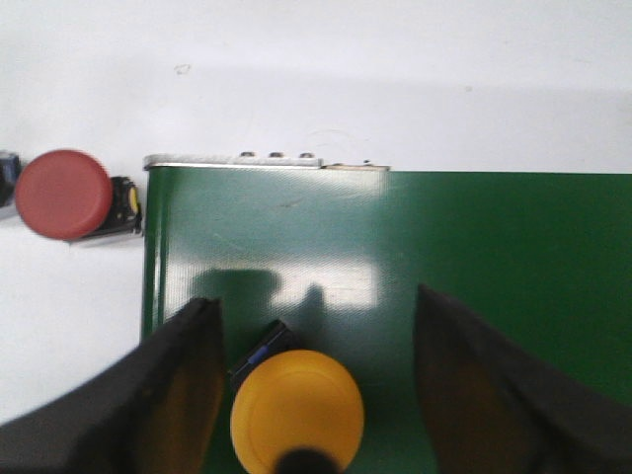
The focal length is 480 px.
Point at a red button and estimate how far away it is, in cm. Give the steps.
Position in the image: (64, 187)
Edge pixels: (43, 154), (83, 234)
Apparent span = √((83 − 43)² + (234 − 154)²) = 89 px
Physical span ≈ 3.8 cm
Depth = focal length × physical span ÷ apparent span = 480 × 3.8 ÷ 89 = 20.5 cm
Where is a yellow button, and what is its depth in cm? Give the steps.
Position in the image: (299, 400)
Edge pixels: (231, 414), (362, 407)
Apparent span = √((362 − 231)² + (414 − 407)²) = 131 px
Physical span ≈ 4.4 cm
Depth = focal length × physical span ÷ apparent span = 480 × 4.4 ÷ 131 = 16.1 cm
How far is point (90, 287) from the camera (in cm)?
26.9
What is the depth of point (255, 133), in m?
0.291
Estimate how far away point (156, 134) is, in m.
0.283
